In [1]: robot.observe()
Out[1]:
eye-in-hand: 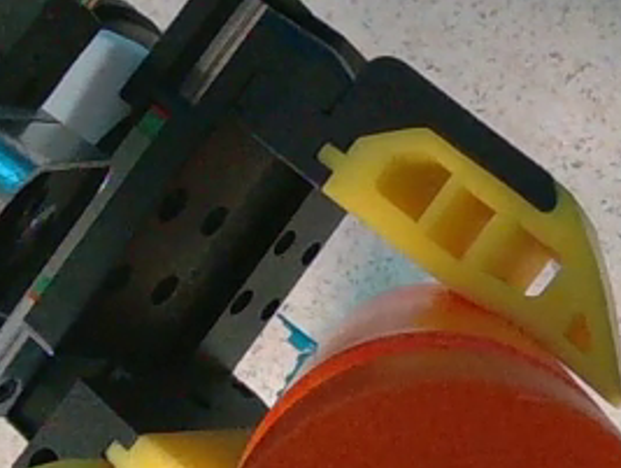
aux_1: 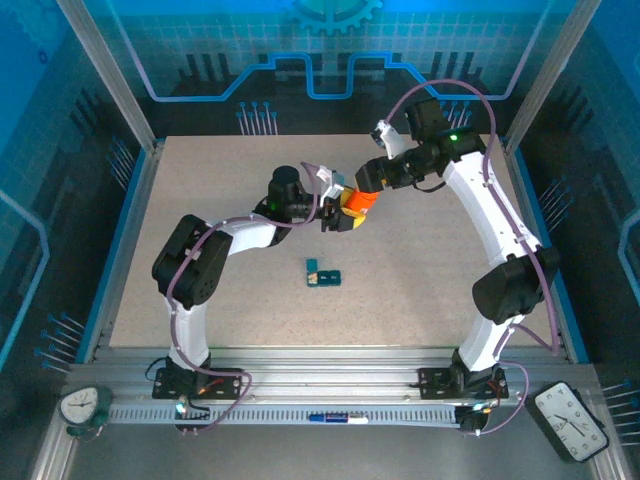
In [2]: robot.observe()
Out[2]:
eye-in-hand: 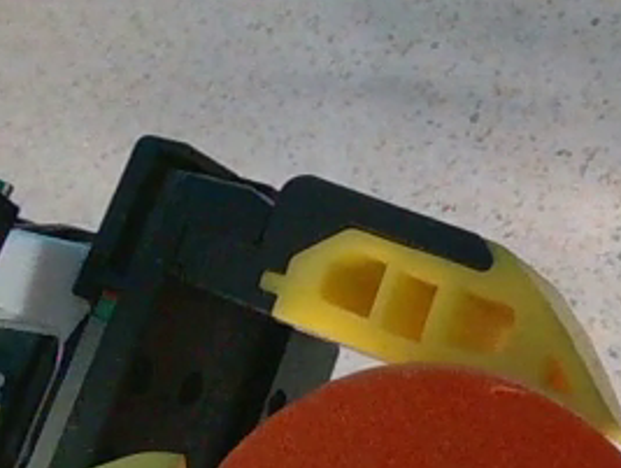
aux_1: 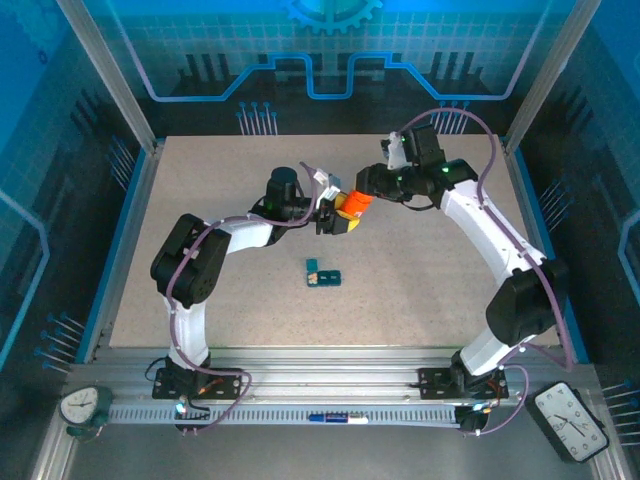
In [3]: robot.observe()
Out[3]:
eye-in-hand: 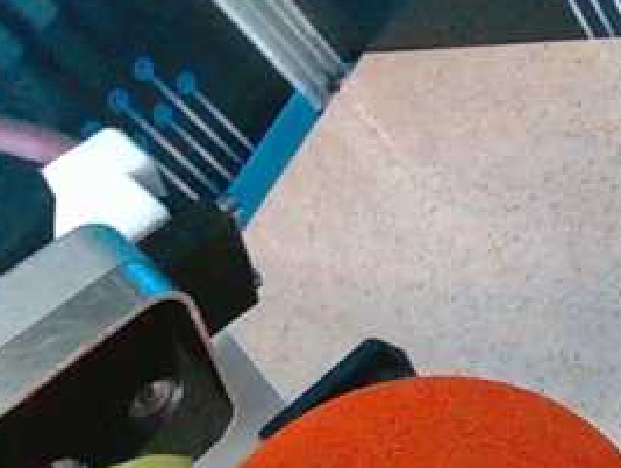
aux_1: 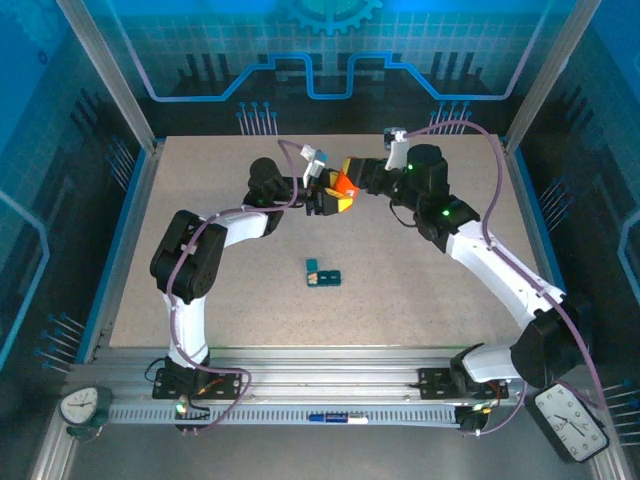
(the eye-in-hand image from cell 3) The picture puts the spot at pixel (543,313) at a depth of 0.53 m.
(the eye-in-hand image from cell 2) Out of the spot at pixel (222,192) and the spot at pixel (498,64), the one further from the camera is the spot at pixel (498,64).
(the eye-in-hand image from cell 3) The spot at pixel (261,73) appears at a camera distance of 0.89 m.
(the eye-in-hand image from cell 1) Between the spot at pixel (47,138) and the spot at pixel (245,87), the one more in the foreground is the spot at pixel (47,138).
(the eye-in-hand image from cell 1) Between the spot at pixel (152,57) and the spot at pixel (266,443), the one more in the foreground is the spot at pixel (266,443).
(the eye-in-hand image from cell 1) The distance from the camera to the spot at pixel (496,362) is 0.10 m.
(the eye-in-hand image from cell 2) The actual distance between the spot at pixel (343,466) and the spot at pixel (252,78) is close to 0.39 m.
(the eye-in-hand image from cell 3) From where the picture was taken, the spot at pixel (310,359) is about 0.64 m away.
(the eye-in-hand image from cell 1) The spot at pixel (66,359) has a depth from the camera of 0.17 m.
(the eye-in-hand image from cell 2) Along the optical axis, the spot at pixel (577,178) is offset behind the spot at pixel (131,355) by 0.17 m.
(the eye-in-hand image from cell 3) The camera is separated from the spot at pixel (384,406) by 0.09 m.
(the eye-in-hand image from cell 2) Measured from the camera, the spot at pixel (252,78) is 0.46 m away.
